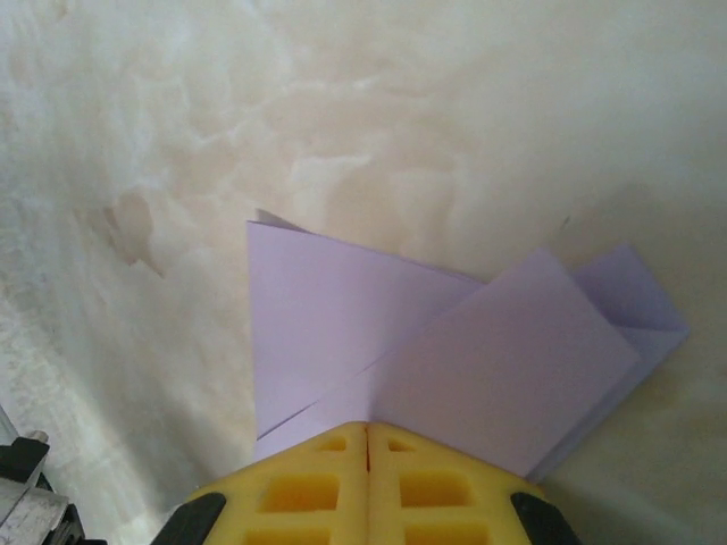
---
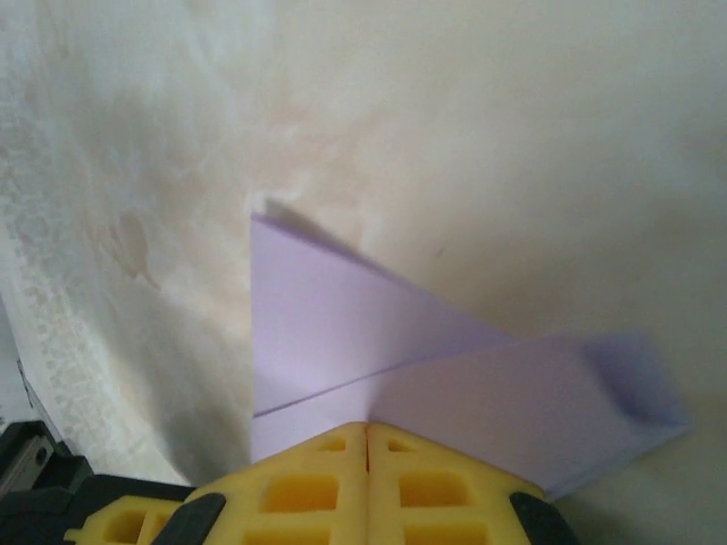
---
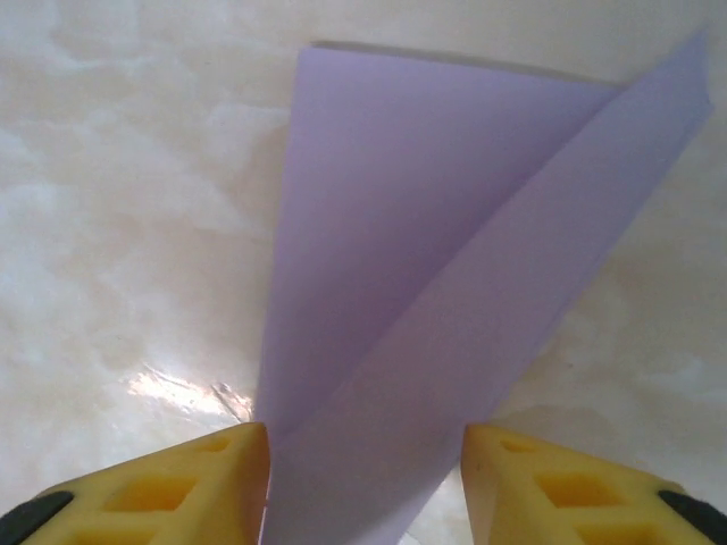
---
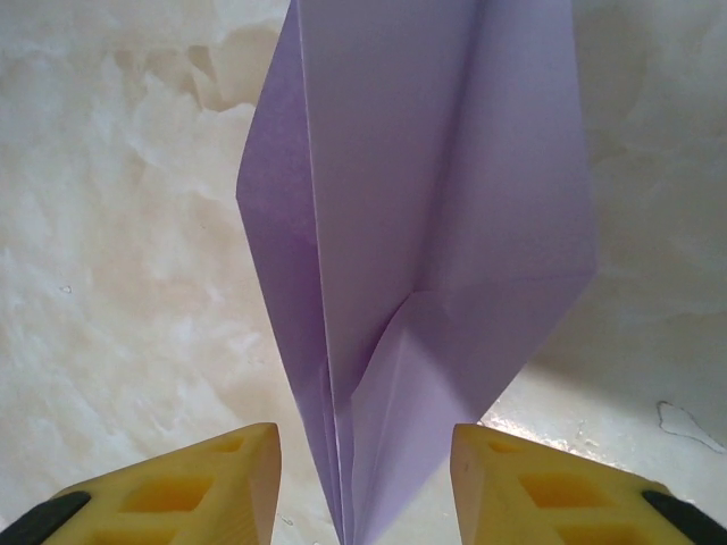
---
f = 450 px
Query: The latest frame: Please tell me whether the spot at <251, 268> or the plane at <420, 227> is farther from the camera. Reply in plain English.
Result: Of the spot at <251, 268> and the plane at <420, 227>, the more remote from the camera is the spot at <251, 268>.
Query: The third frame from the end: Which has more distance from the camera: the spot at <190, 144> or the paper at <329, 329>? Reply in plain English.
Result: Seen from the camera, of the paper at <329, 329> and the spot at <190, 144> the further one is the spot at <190, 144>.
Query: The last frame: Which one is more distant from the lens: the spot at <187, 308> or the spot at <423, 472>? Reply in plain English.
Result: Of the spot at <187, 308> and the spot at <423, 472>, the more remote from the camera is the spot at <187, 308>.
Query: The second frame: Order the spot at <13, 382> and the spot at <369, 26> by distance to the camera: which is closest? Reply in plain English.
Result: Measured from the camera, the closer of the spot at <13, 382> and the spot at <369, 26> is the spot at <369, 26>.
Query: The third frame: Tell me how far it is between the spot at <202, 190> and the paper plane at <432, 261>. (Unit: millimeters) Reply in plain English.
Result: In the real scene, the spot at <202, 190> and the paper plane at <432, 261> are separated by 54 millimetres, point to point.
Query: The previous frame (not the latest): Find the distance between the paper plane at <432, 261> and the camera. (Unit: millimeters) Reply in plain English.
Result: In camera coordinates, the paper plane at <432, 261> has a depth of 97 millimetres.
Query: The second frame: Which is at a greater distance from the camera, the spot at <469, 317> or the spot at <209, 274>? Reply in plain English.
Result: Out of the spot at <469, 317> and the spot at <209, 274>, the one further from the camera is the spot at <209, 274>.
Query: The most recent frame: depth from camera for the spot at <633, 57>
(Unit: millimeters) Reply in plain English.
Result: The spot at <633, 57> is at a depth of 101 millimetres.
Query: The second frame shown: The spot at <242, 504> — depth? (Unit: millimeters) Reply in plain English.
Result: Along the camera's viewing axis, the spot at <242, 504> is 61 millimetres out.
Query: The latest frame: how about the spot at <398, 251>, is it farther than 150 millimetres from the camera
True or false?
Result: false
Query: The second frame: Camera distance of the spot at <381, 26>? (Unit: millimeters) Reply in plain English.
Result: The camera sees the spot at <381, 26> at a depth of 67 millimetres.
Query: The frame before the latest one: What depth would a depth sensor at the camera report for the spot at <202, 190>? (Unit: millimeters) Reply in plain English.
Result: Relative to the camera, the spot at <202, 190> sits at a depth of 101 millimetres.
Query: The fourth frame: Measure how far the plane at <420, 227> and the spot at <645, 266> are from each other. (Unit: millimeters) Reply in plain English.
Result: The 3D distance between the plane at <420, 227> and the spot at <645, 266> comes to 55 millimetres.
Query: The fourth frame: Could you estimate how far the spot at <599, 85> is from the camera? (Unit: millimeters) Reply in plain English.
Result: The camera is separated from the spot at <599, 85> by 104 millimetres.
